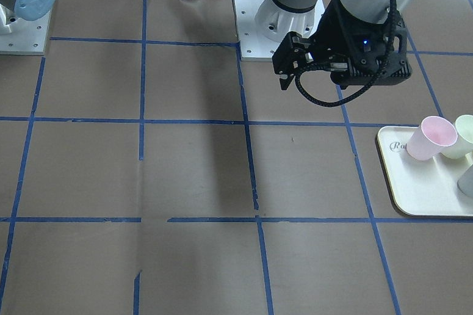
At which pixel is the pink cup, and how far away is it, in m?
(434, 133), 0.933 m
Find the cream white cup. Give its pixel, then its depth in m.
(472, 132), 0.932 m
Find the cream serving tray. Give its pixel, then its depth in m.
(428, 188), 0.916 m
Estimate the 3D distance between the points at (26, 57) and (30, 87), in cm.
9.5
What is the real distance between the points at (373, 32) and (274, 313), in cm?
52.2
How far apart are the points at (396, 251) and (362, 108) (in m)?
0.35
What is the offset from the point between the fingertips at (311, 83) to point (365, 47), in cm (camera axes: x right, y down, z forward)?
0.8, -1.3, -16.5
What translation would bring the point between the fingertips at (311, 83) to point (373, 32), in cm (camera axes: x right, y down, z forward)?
1.3, -2.8, -17.0
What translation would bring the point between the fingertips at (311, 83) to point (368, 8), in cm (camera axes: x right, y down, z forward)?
0.0, -4.8, -18.8
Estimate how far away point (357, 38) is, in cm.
47.8
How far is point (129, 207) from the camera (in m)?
0.86
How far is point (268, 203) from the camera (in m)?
0.88
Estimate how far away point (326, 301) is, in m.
0.79
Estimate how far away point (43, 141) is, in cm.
93.8
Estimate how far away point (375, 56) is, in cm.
46.4
